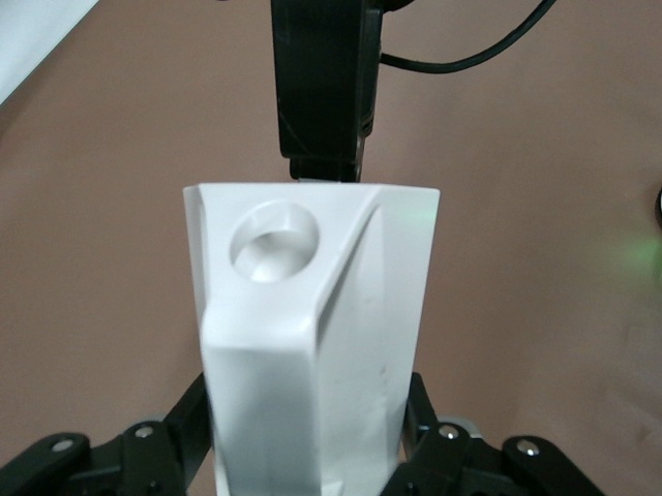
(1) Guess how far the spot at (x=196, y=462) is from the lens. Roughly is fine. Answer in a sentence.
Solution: The picture puts the spot at (x=196, y=462) at a depth of 13 cm.
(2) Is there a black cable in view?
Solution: Yes, a black cable curves across the top of the photo.
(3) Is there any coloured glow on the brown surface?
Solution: Yes, there is a faint green glow on the right side.
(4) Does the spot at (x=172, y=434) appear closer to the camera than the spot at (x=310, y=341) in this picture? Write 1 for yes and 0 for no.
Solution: 0
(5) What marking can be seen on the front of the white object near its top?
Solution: A round recessed hollow
